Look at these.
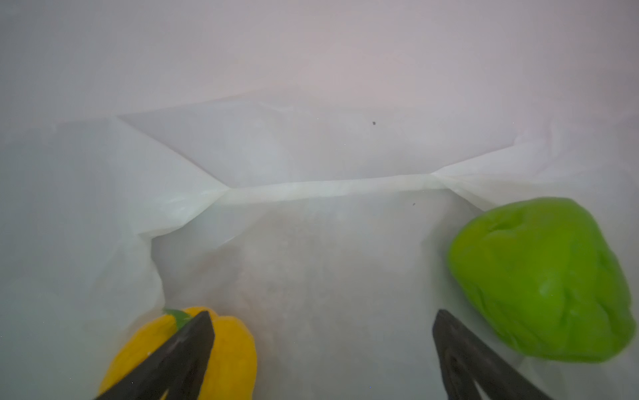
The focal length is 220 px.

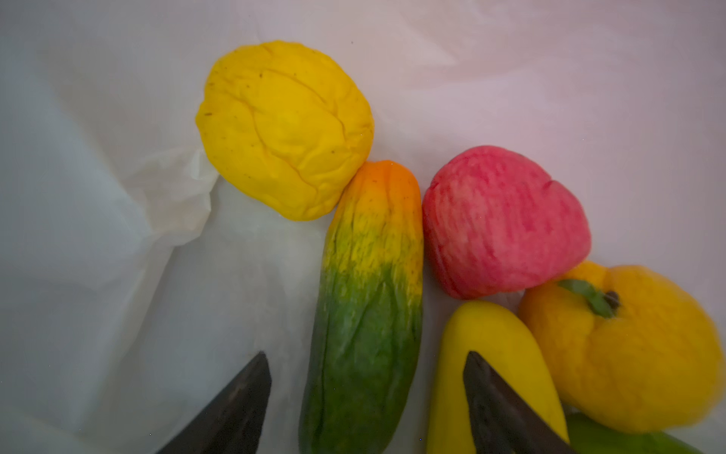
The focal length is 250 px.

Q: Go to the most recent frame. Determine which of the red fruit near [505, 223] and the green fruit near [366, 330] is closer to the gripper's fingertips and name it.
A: The green fruit.
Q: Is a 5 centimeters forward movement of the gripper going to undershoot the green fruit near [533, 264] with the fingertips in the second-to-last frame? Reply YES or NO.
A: NO.
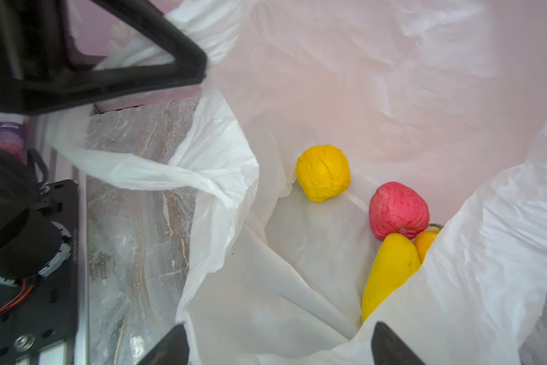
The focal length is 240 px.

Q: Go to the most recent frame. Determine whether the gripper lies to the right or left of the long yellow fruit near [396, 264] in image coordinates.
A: Left.
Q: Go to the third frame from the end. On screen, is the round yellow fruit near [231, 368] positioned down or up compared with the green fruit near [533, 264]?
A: Down.
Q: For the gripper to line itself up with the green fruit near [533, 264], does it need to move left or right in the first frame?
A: Right.
